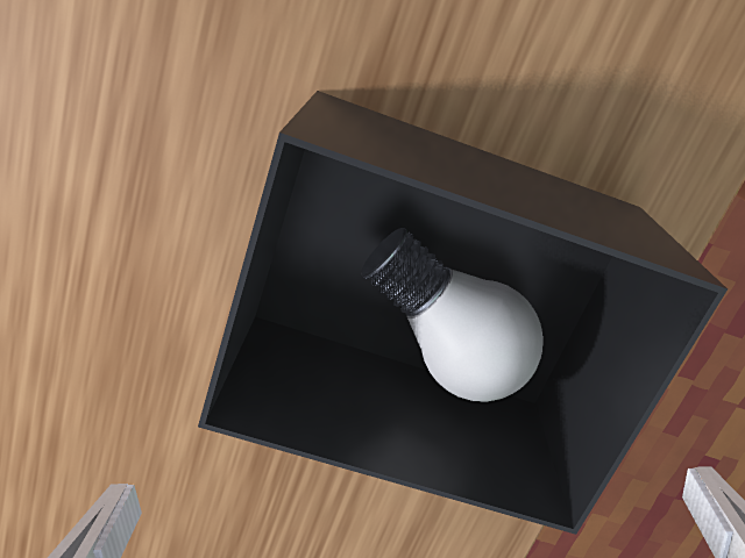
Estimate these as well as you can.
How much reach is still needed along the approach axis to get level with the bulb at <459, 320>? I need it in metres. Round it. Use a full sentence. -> The forward offset of the bulb at <459, 320> from the gripper's fingertips along the gripper's pointing direction is 0.12 metres.
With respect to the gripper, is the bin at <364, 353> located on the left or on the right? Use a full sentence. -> Horizontally, the bin at <364, 353> is offset from the gripper to the left.
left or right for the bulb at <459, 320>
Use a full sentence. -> The lateral correction needed for the bulb at <459, 320> is to the right.
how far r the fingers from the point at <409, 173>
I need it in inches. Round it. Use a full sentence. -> The point at <409, 173> sits 4 inches from the gripper's fingertips.
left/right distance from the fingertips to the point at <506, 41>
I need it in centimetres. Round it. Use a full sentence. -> Relative to the jaws, the side-to-side position of the point at <506, 41> is 4 centimetres right.
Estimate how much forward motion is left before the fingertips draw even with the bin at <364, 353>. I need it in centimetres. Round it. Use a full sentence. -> The fingertips would come level with the bin at <364, 353> after a forward move of 16 centimetres.
